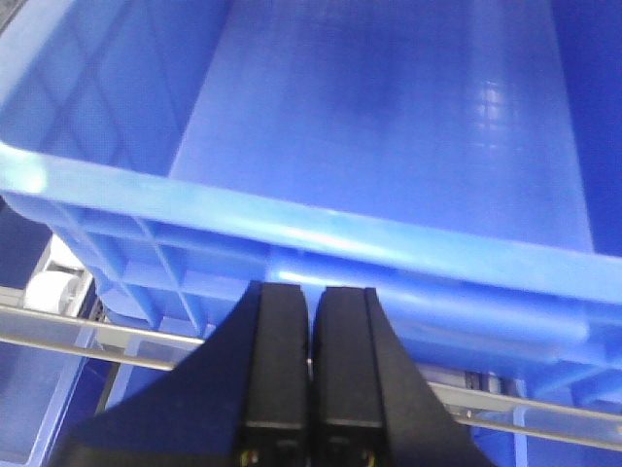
Between the surface at (x=45, y=134) and the surface at (x=191, y=72), the more distant from the lens is the surface at (x=191, y=72).
The surface at (x=494, y=298) appears at a camera distance of 0.158 m.
The estimated distance from the surface at (x=45, y=134) to the surface at (x=191, y=72) is 0.185 m.
The surface at (x=110, y=148) is at a depth of 0.238 m.
The surface at (x=277, y=128) and the surface at (x=202, y=44) sit about 0.086 m from each other.
From where the picture was taken, the surface at (x=277, y=128) is about 0.366 m away.
